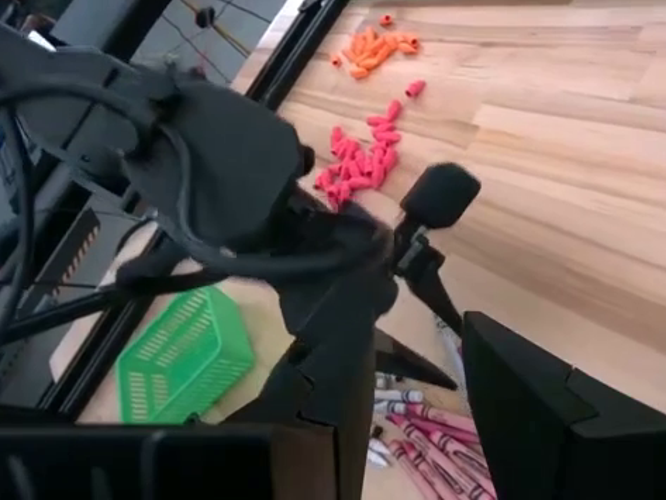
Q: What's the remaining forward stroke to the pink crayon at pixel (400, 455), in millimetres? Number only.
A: 160
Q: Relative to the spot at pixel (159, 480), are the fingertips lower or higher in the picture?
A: higher
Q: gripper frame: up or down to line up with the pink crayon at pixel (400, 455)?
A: down
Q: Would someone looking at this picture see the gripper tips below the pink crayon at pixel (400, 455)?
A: no
